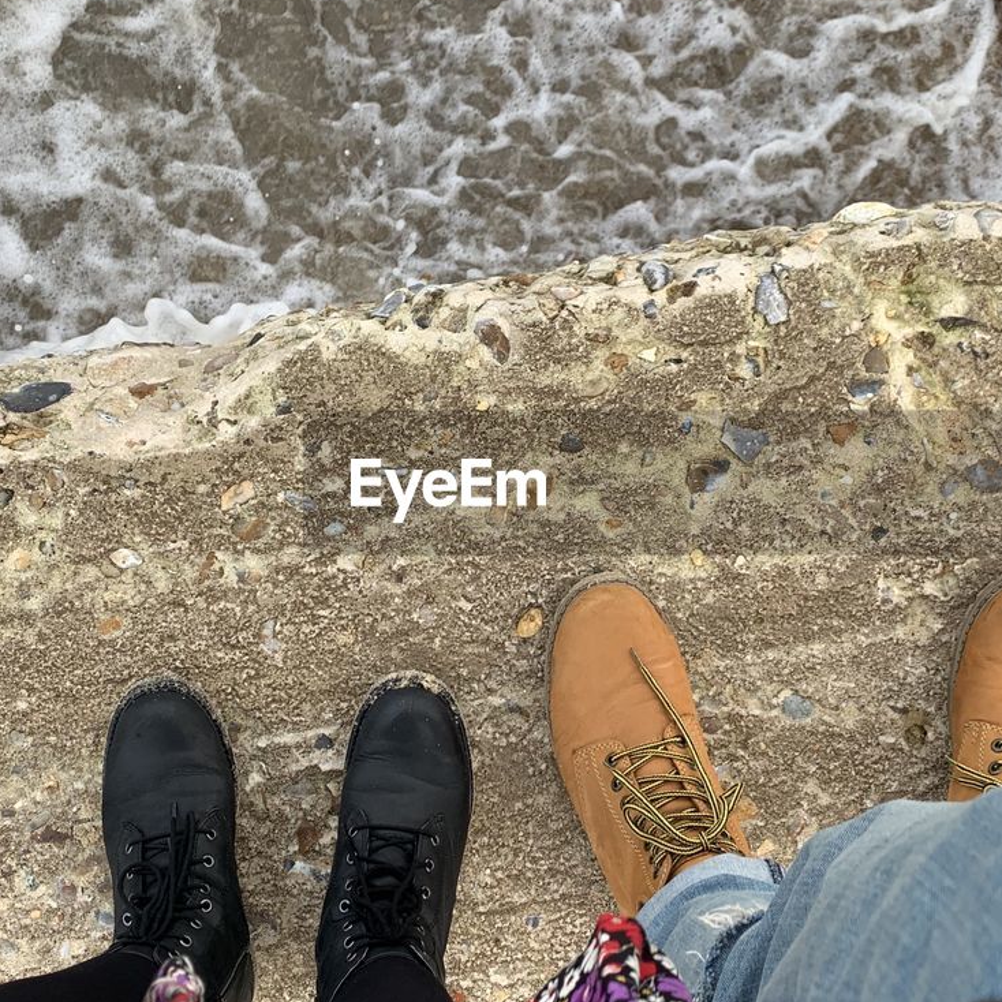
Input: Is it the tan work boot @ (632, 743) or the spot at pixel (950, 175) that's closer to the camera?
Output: The tan work boot @ (632, 743).
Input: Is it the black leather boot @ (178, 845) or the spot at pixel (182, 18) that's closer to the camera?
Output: The black leather boot @ (178, 845).
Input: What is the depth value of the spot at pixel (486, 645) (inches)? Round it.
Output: Around 38 inches.
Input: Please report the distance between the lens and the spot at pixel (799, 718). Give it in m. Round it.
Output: Around 0.96 meters.
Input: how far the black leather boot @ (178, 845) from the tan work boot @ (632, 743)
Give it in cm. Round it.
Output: Around 32 centimeters.
